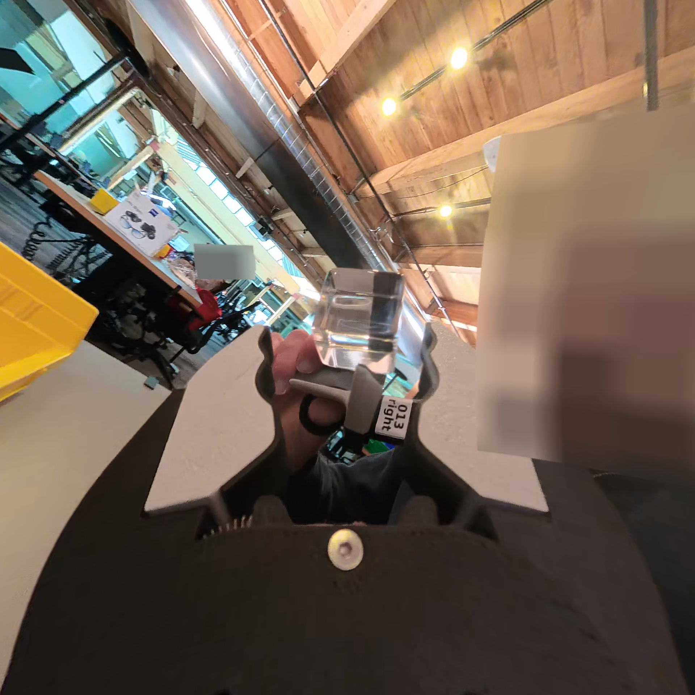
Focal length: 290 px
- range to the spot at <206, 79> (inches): 129.0
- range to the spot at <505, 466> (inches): 2.6
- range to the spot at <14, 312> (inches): 12.1
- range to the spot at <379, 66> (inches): 109.7
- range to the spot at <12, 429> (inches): 10.4
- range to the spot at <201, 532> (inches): 2.2
